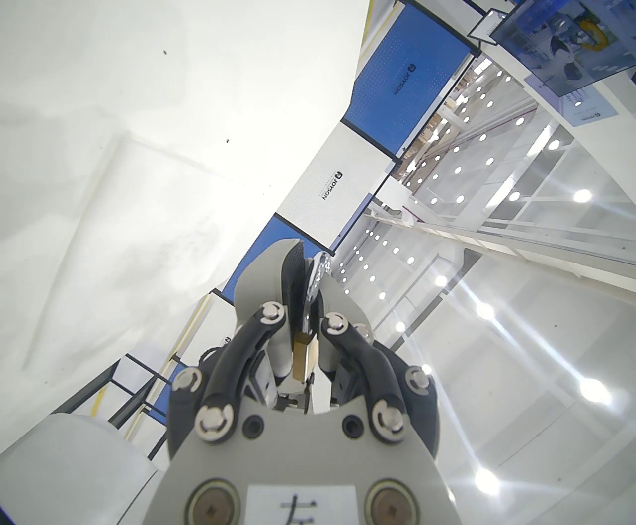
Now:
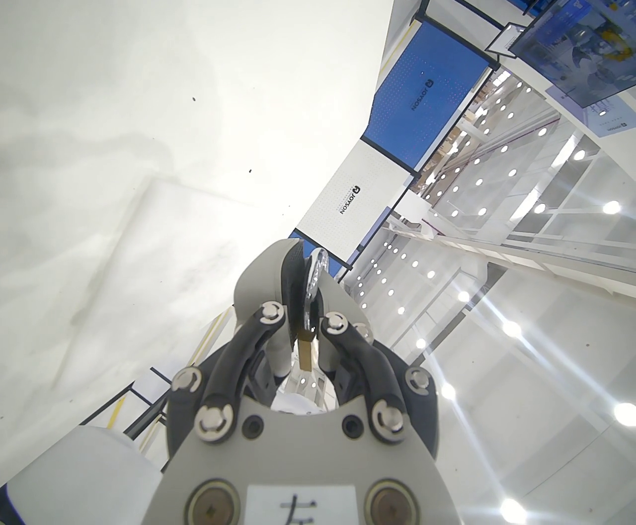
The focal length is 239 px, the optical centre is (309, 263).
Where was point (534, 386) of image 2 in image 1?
[505, 364]
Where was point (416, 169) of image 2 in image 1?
[398, 155]
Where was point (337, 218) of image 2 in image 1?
[319, 203]
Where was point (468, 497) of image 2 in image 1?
[445, 469]
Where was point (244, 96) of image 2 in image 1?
[220, 55]
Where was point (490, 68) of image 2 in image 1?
[471, 55]
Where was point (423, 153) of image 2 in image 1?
[404, 139]
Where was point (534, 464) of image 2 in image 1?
[506, 437]
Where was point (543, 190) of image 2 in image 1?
[518, 178]
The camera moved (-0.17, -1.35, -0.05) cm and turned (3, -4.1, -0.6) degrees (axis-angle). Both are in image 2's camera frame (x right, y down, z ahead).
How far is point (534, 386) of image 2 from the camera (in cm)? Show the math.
Same point in image 1: (505, 364)
Lens distortion: too large to triangulate
Depth ≈ 436.1 cm
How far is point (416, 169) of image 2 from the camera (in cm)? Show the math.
Same point in image 1: (398, 155)
Lens distortion: small
Without the rotation = (398, 155) rotated by (-3, 4.1, 0.6) degrees = (417, 168)
Parallax in x = 417 - 416 = 1 px, too small to triangulate
Depth ≈ 294.8 cm
